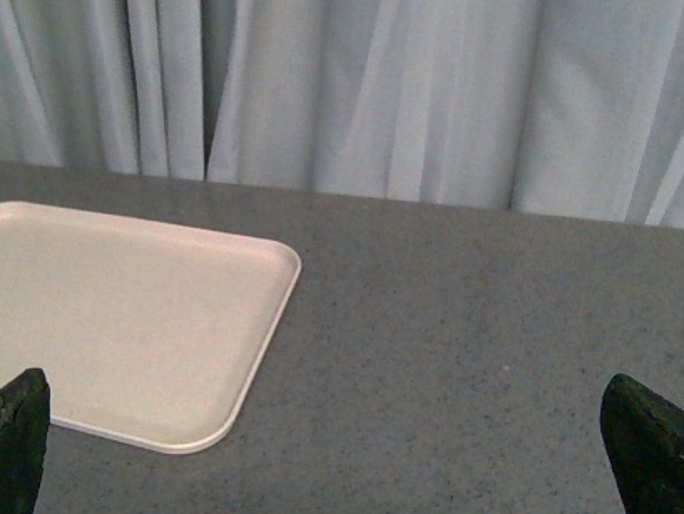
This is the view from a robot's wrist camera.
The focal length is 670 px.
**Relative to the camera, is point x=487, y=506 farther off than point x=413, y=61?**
no

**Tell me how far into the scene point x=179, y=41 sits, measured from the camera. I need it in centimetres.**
57.2 cm

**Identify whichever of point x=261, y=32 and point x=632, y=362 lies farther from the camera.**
point x=261, y=32

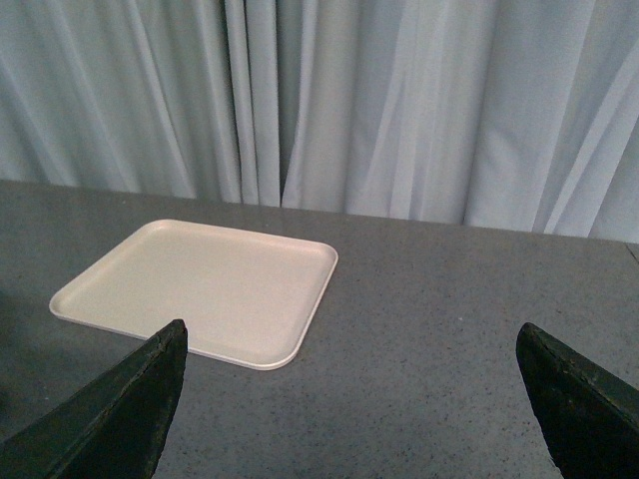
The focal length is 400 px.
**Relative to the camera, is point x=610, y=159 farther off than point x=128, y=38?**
no

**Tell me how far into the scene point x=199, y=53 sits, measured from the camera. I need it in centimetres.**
56.2 cm

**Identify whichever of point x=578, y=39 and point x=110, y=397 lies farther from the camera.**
point x=578, y=39

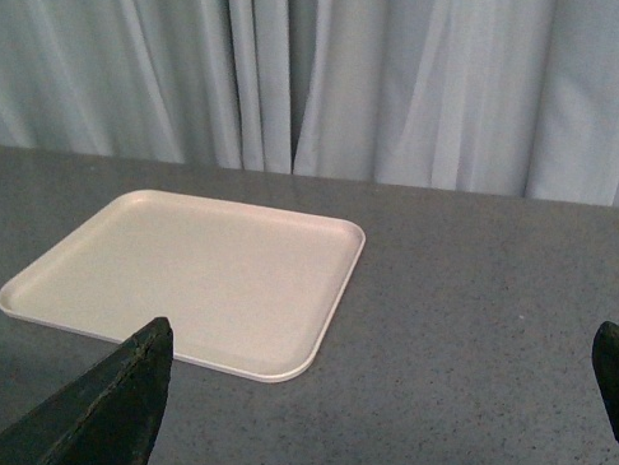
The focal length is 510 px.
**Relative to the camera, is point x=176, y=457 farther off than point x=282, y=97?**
no

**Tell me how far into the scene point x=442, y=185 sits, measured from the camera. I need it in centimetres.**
62.8 cm

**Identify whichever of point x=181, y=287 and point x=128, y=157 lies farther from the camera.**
point x=128, y=157

